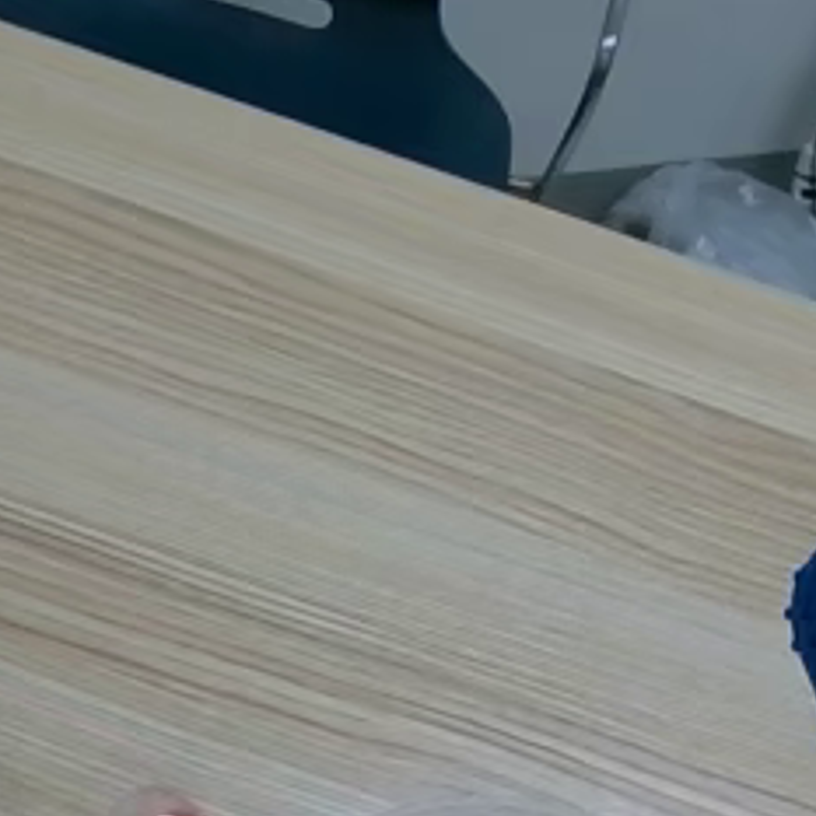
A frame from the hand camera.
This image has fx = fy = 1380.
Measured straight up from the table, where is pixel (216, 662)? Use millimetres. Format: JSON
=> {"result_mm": 0}
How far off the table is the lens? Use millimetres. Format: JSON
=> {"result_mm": 268}
